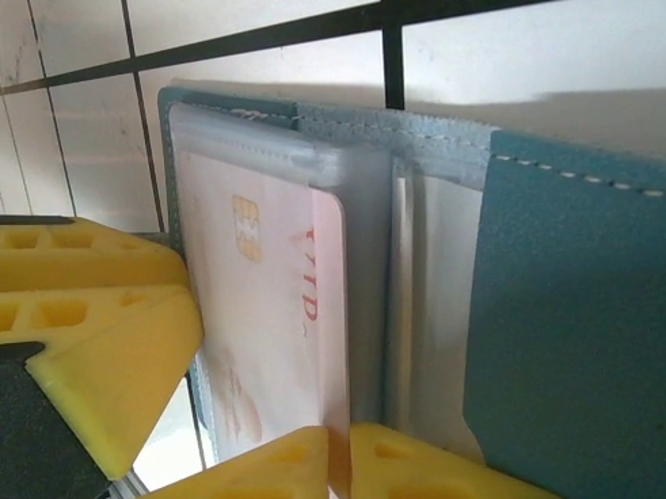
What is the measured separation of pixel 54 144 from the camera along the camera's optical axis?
0.237m

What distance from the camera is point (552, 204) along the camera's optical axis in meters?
0.057

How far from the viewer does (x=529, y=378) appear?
0.065 m

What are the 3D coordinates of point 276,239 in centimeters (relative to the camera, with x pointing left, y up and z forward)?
(0.9, 0.2, 8.7)

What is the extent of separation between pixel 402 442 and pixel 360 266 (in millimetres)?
28

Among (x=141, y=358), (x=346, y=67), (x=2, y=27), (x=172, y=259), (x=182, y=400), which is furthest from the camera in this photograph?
(x=2, y=27)

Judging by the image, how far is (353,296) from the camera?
0.077m

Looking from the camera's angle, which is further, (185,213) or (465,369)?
(185,213)

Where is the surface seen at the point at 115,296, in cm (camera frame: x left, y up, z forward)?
(4.7, -1.0, 11.5)

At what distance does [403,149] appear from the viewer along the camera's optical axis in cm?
7.6

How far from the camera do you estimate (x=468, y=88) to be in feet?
0.230

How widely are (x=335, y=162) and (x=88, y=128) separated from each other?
0.155 meters

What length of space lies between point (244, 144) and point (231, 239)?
2.0 cm

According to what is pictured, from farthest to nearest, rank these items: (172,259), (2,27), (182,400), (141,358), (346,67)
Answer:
(2,27), (182,400), (172,259), (141,358), (346,67)

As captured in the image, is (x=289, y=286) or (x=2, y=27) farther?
(x=2, y=27)

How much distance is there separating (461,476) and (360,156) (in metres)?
0.045

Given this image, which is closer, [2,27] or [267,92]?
[267,92]

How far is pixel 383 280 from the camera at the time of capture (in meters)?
0.080

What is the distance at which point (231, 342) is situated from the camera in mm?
115

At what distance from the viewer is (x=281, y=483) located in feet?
0.228

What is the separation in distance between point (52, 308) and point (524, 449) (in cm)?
9.3

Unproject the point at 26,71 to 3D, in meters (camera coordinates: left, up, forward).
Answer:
(0.141, 0.082, 0.244)

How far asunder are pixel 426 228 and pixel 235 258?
0.139 feet
